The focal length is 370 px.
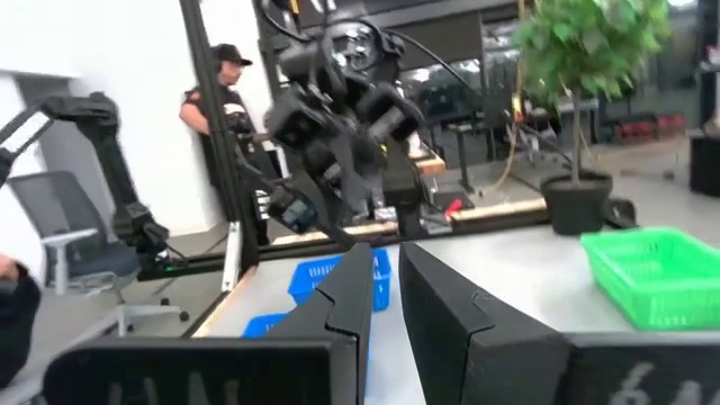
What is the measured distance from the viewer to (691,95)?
13.885 feet

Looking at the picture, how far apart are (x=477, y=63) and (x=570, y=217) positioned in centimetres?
428.2

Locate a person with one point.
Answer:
(224, 90)

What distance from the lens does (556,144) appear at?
4.442 metres

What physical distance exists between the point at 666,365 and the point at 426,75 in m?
4.648

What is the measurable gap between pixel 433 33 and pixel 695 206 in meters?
3.130

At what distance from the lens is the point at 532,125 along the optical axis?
4.337 m

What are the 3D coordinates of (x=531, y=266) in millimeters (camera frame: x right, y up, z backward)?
(278, -105, -584)

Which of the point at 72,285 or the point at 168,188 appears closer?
the point at 72,285

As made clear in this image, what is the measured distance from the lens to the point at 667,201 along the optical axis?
2.801 m

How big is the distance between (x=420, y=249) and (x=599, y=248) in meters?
0.499

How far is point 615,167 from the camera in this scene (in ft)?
13.000

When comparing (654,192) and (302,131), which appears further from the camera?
(654,192)

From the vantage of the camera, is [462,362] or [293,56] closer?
[462,362]

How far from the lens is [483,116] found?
4.336m

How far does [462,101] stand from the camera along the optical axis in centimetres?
439.5

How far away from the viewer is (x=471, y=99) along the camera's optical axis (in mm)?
4385

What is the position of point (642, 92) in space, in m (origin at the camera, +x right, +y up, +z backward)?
(3.429, 1.296, -4.357)
